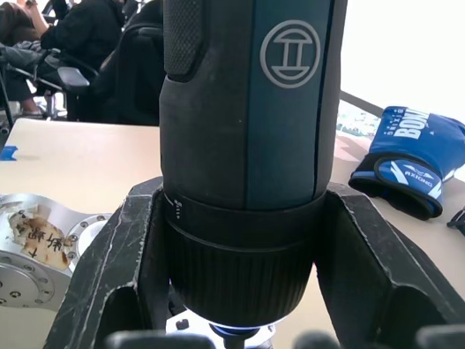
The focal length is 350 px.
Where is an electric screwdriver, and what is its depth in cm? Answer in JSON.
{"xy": [255, 6], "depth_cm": 5.9}
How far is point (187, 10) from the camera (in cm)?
6.2
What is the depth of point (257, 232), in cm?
6.9
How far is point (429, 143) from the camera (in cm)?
58.3
